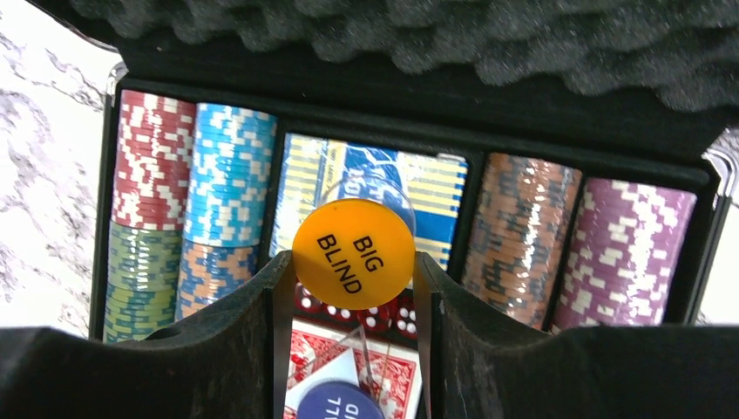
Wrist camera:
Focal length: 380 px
Query: How wide does the hand have to open to take the orange BIG BLIND button? Tell me briefly.
Result: About 4.5 centimetres.
Query: What distance separates the orange BIG BLIND button from the camera? Tell me briefly.
Result: Roughly 14.0 centimetres from the viewpoint.
